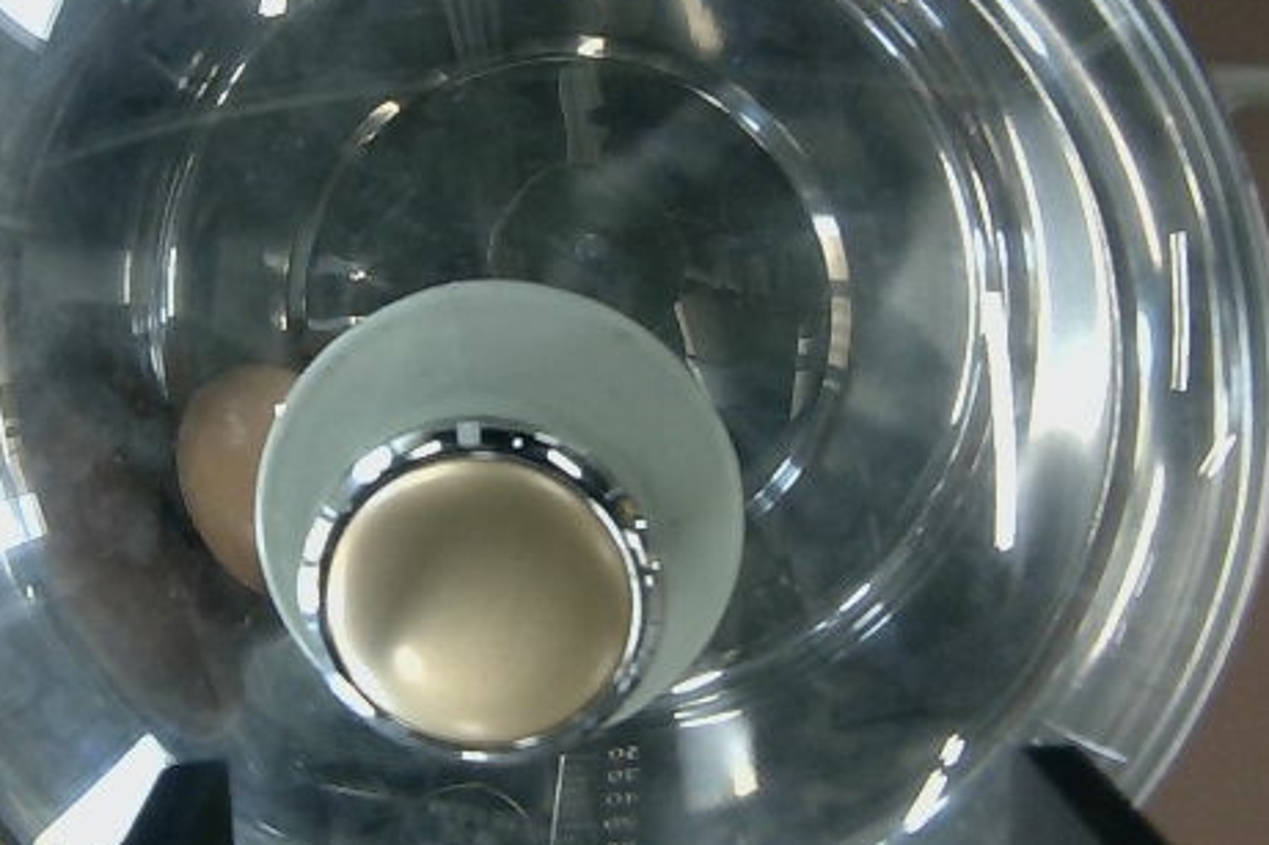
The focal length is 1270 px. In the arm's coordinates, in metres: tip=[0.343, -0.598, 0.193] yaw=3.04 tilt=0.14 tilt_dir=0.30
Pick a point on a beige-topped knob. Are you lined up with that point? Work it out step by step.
Beige-topped knob: at (483, 612)
Where the gripper would land: (655, 422)
Error right in the picture ≈ -0.015 m
Error up in the picture ≈ 0.025 m (measured parallel to the ground, though from here the point appears below the landing spot)
Picture right, in the arm's axes = (cos(yaw), sin(yaw)) = (cos(3.04), sin(3.04)) = (-0.995, 0.101)
Picture up, in the arm's axes = (-sin(yaw), cos(yaw)) = (-0.101, -0.995)
Move = error right × picture right + error up × picture up = -0.015 × (-0.995, 0.101) + 0.025 × (-0.101, -0.995) = (0.012, -0.026) m
Target = tip + move = (0.343, -0.598) + (0.012, -0.026) = (0.355, -0.624) m
Length of the move = √(0.012² + (-0.026)²) = 0.029 m
Lined up (within 0.02 m)? 0.029 ≥ 0.02, so no
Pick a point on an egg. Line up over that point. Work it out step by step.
Egg: at (229, 414)
Where the gripper would land: (655, 422)
Error right in the picture ≈ -0.091 m
Error up in the picture ≈ 0.018 m
Picture right, in the arm's axes = (cos(yaw), sin(yaw)) = (cos(3.04), sin(3.04)) = (-0.995, 0.101)
Picture up, in the arm's axes = (-sin(yaw), cos(yaw)) = (-0.101, -0.995)
Move = error right × picture right + error up × picture up = -0.091 × (-0.995, 0.101) + 0.018 × (-0.101, -0.995) = (0.089, -0.027) m
Target = tip + move = (0.343, -0.598) + (0.089, -0.027) = (0.432, -0.625) m
Length of the move = √(0.089² + (-0.027)²) = 0.093 m
Lined up already (within 0.02 m)? 0.093 ≥ 0.02, so no
